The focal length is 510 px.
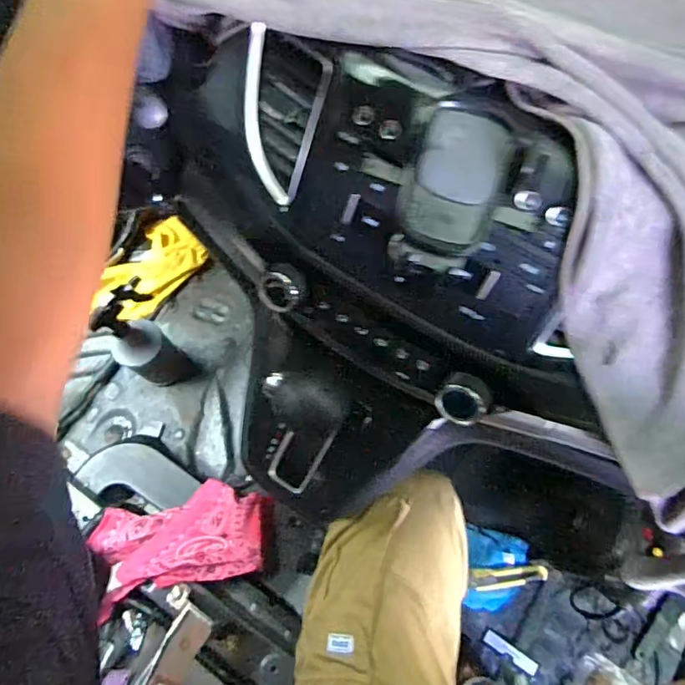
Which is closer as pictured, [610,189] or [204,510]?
[610,189]

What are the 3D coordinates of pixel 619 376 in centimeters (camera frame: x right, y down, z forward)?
(20.0, 2.4, 37.1)

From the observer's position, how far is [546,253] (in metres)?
0.353

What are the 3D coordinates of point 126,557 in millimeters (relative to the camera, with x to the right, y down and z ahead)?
(-346, 344, 821)

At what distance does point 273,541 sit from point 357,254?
0.626 metres

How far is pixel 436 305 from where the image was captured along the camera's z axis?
0.404 m

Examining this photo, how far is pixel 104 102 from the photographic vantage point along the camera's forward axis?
24.9cm

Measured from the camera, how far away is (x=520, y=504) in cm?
95.3

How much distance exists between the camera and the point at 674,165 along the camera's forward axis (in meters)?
0.315

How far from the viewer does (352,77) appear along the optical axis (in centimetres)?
37.6

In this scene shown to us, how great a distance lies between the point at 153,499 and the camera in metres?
0.922

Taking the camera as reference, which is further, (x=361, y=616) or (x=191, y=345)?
(x=191, y=345)

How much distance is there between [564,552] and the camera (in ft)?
2.900

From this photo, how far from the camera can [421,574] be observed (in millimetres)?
571

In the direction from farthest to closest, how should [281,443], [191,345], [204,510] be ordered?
[191,345] > [204,510] > [281,443]

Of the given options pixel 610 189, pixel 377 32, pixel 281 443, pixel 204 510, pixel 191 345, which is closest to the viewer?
pixel 610 189

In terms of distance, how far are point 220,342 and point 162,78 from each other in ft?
2.195

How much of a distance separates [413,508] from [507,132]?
43.9 centimetres

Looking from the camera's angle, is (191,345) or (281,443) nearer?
(281,443)

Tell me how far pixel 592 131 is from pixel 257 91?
25.9cm

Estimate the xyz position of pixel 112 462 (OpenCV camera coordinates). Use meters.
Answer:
(-0.405, 0.211, 0.903)

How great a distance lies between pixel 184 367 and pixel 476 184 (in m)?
0.834

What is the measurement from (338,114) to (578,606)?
911 millimetres
